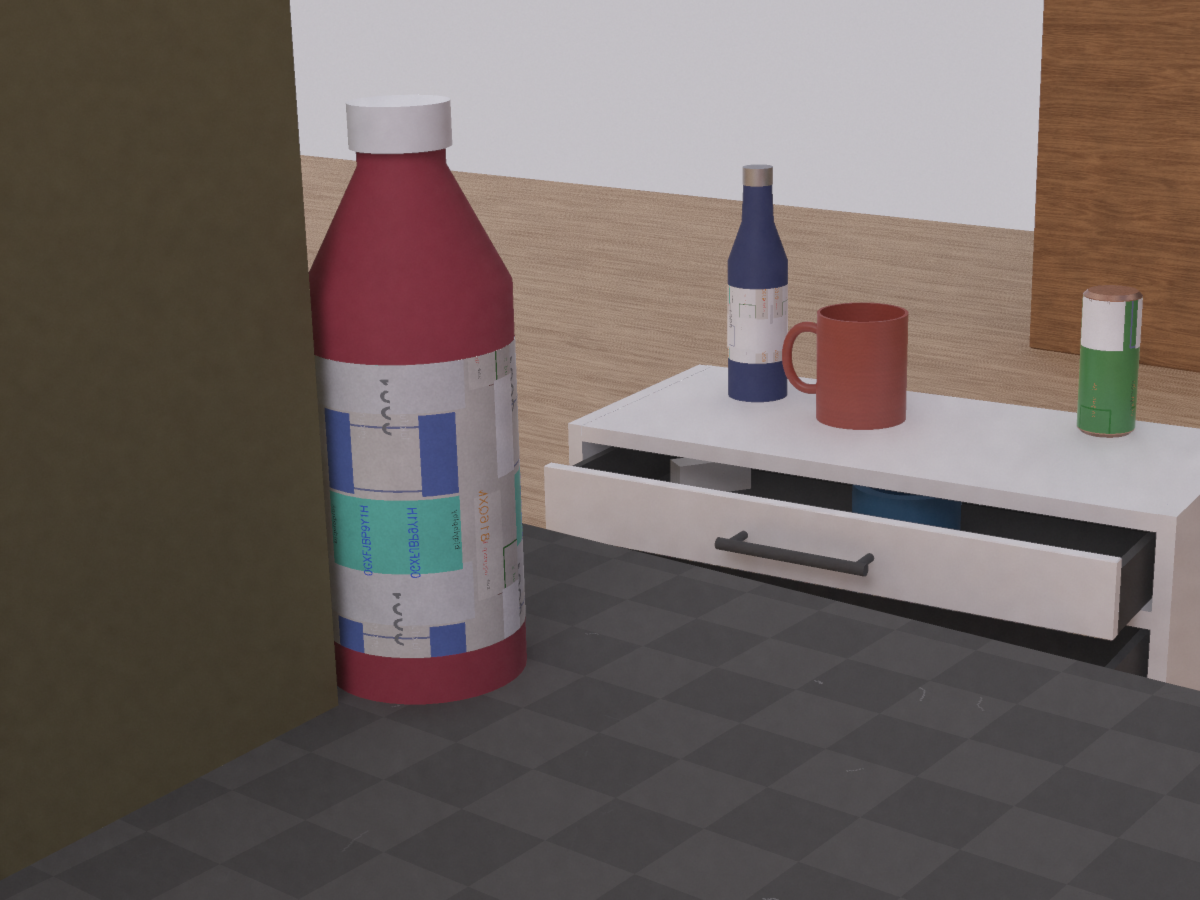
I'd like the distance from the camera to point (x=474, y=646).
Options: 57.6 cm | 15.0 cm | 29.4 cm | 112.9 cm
57.6 cm
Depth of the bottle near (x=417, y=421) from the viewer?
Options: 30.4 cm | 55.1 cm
55.1 cm
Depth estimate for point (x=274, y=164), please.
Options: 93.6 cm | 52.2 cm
52.2 cm
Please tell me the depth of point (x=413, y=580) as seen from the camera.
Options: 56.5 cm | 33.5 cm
56.5 cm
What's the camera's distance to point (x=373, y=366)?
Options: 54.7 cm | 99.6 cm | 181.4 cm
54.7 cm
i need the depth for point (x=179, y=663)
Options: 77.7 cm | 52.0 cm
52.0 cm
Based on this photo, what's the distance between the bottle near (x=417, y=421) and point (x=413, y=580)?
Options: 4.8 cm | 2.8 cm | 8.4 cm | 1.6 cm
4.8 cm
